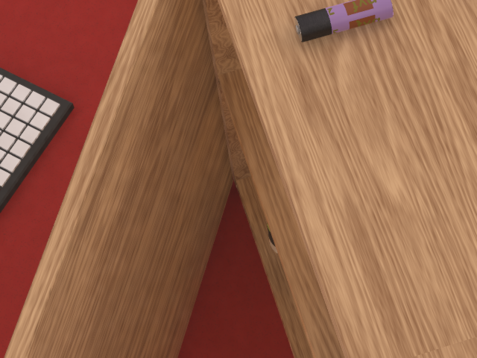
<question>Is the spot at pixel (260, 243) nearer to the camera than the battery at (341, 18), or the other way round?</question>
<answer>The battery at (341, 18)</answer>
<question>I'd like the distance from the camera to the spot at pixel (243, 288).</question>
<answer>125 cm</answer>
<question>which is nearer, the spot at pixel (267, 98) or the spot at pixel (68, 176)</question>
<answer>The spot at pixel (267, 98)</answer>
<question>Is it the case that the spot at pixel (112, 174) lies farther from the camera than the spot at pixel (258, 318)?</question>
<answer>Nope</answer>
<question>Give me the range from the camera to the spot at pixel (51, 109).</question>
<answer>134 cm</answer>
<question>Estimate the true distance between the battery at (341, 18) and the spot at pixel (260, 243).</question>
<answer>45 cm</answer>
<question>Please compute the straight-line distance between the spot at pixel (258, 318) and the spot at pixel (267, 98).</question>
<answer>45 cm</answer>
